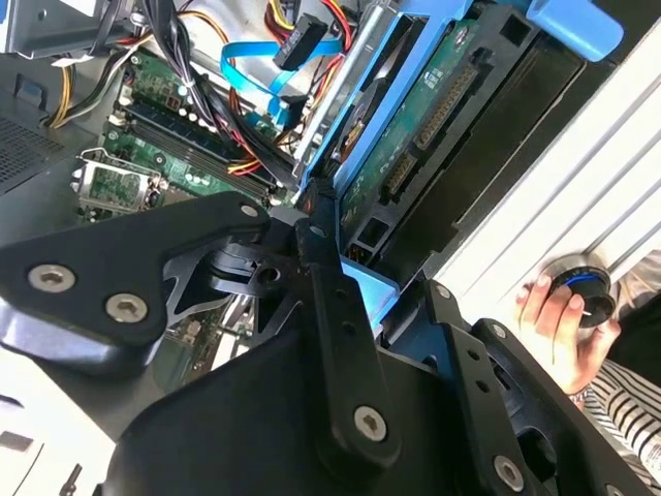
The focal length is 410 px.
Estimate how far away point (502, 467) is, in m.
0.07
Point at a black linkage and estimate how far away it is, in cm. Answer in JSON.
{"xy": [341, 342], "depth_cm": 7.6}
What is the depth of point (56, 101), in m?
0.36
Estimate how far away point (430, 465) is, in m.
0.07
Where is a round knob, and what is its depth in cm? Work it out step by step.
Position in the image: (592, 295)
Edges: (559, 260), (610, 316)
Size in the image = sqrt((610 - 559)^2 + (316 - 260)^2) = 76 px
Actual size ≈ 7.4 cm
Distance = focal length * actual size / size in the image = 410 * 7.4 / 76 = 39.9 cm
